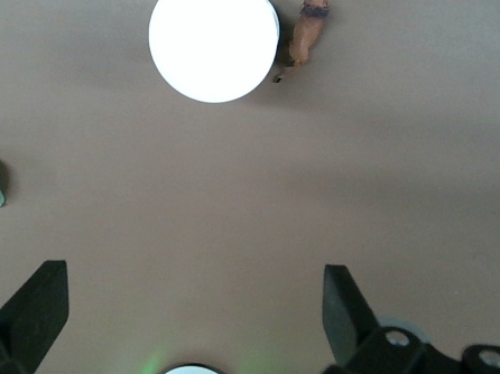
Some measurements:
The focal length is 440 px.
Query: How far do you have to raise or lower the gripper, in its own frame, to point straight at the white round disc at 213,25?
A. 131 mm down B. 131 mm up
Result: B
Query: find the forward offset of the white round disc at 213,25 from the fingertips along the gripper's axis
A. 230 mm B. 330 mm
Result: A
